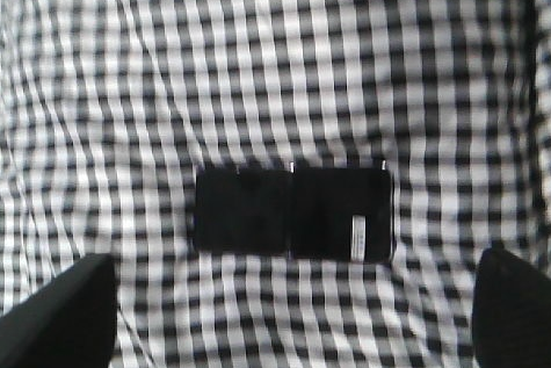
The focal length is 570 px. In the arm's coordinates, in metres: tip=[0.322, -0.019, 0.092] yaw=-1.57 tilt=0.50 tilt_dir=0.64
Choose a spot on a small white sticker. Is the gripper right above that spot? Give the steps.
Small white sticker: pixel (357, 237)
Spot straight below the gripper: (420, 208)
Gap right in the image ≈ -0.045 m
Gap up in the image ≈ -0.023 m
Image right, in the arm's axes = (cos(yaw), sin(yaw)) = (cos(-1.57), sin(-1.57)) = (0.001, -1.000)
Image up, in the arm's axes = (-sin(yaw), cos(yaw)) = (1.000, 0.001)
Move = gap right · image right + gap up · image up = -0.045 · (0.001, -1.000) + (-0.023) · (1.000, 0.001) = (-0.023, 0.045) m
New position = tip + move = (0.322, -0.019) + (-0.023, 0.045) = (0.299, 0.026) m
Length of the move = √((-0.023)² + 0.045²) = 0.051 m
Lined up (within 0.02 m)? 0.051 ≥ 0.02, so no
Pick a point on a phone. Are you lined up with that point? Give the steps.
Phone: pixel (294, 215)
Spot straight below the gripper: (420, 208)
Gap right in the image ≈ -0.097 m
Gap up in the image ≈ -0.010 m
Image right, in the arm's axes = (cos(yaw), sin(yaw)) = (cos(-1.57), sin(-1.57)) = (0.001, -1.000)
Image up, in the arm's axes = (-sin(yaw), cos(yaw)) = (1.000, 0.001)
Move = gap right · image right + gap up · image up = -0.097 · (0.001, -1.000) + (-0.010) · (1.000, 0.001) = (-0.010, 0.097) m
New position = tip + move = (0.322, -0.019) + (-0.010, 0.097) = (0.312, 0.078) m
Length of the move = √((-0.010)² + 0.097²) = 0.098 m
Lined up (within 0.02 m)? 0.098 ≥ 0.02, so no
